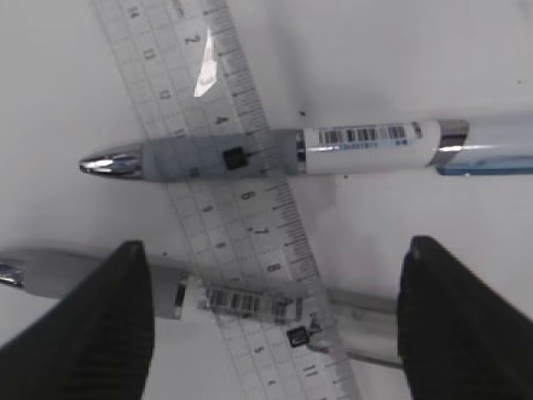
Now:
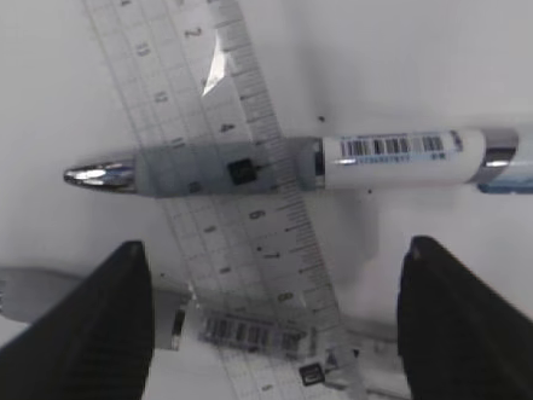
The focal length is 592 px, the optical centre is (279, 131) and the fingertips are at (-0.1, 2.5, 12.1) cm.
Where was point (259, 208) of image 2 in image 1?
[250, 189]
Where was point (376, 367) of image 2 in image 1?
[354, 330]
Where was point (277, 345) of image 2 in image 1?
[267, 311]
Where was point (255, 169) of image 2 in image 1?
[246, 156]
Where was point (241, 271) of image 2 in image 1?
[234, 245]
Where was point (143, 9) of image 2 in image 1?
[149, 20]
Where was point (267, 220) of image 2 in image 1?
[257, 200]
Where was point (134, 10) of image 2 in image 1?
[142, 21]
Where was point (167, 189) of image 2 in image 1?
[170, 174]
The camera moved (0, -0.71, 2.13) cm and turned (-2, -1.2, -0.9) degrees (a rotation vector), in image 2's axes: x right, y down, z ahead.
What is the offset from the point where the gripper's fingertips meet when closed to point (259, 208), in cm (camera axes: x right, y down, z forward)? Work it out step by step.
Same point in image 1: (250, 189)
Lens distortion: small
Without the rotation = (250, 189) rotated by (2, 1.2, 0.9) degrees = (262, 168)
Parallax in y = 168 - 208 = -40 px
Pixels from centre = 168 - 131 = 37 px
Depth = (focal length · move down - pixels from centre · move ahead) / parallax = (592 · (-0.71) - 37 · 2.13) / (-40) = (-420.32 - 78.81) / (-40) = -499.13 / (-40) = 12.5 cm
Right of the camera = (x - centre x) · depth / focal length = (259 - 279) · 12.5 / 592 = -0.4 cm
Down from the camera = (y - centre y) · depth / focal length = (208 - 131) · 12.5 / 592 = 1.6 cm
Offset = (right, down, depth) - fingertips = (-0.4, 1.6, 12.5) - (-0.1, 2.5, 12.1) = (-0.3, -0.9, 0.4) cm
Between the fingers? maybe
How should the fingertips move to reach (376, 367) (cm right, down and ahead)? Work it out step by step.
Same point in image 1: (354, 330)
Lens distortion: small
Without the rotation = (354, 330) rotated by (2, 1.2, 0.9) degrees = (363, 309)
Parallax in y = 309 - 367 = -58 px
Pixels from centre = 309 - 131 = 178 px
Depth = (focal length · move down - pixels from centre · move ahead) / parallax = (592 · (-0.71) - 178 · 2.13) / (-58) = (-420.32 - 379.14) / (-58) = -799.46 / (-58) = 13.8 cm
Right of the camera = (x - centre x) · depth / focal length = (376 - 279) · 13.8 / 592 = 2.3 cm
Down from the camera = (y - centre y) · depth / focal length = (367 - 131) · 13.8 / 592 = 5.5 cm
Offset = (right, down, depth) - fingertips = (2.3, 5.5, 13.8) - (-0.1, 2.5, 12.1) = (2.4, 3.0, 1.7) cm
Between the fingers? no
